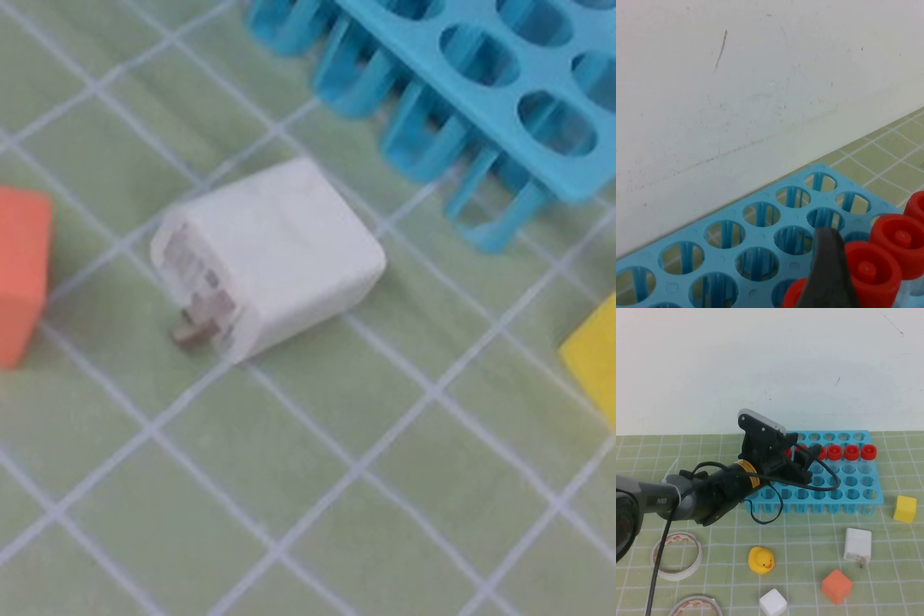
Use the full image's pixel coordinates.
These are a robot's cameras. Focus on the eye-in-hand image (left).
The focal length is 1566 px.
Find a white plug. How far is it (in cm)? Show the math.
Position in the image: (274, 258)
Edges: (172, 298), (363, 221)
Size in pixels = sqrt((363 - 172)^2 + (298 - 221)^2) = 206 px
Actual size ≈ 6.4 cm
Distance = focal length * actual size / size in pixels = 1566 * 6.4 / 206 = 48.7 cm
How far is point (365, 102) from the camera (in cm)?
55.7
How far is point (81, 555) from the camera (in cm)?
42.8
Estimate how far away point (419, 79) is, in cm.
52.4
